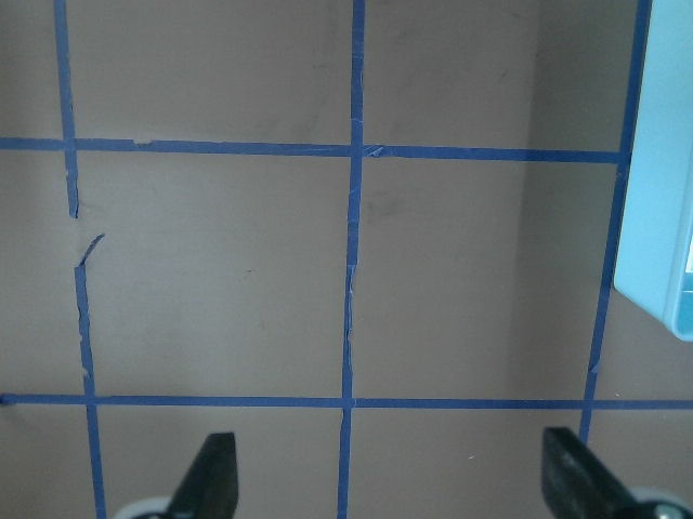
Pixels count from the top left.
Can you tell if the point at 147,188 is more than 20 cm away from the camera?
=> Yes.
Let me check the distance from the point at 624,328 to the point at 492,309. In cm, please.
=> 13 cm.
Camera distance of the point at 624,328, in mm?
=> 485 mm.
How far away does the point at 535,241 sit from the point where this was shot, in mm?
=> 463 mm.
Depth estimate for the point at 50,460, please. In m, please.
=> 0.50 m.
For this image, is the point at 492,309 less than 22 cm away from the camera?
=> No.
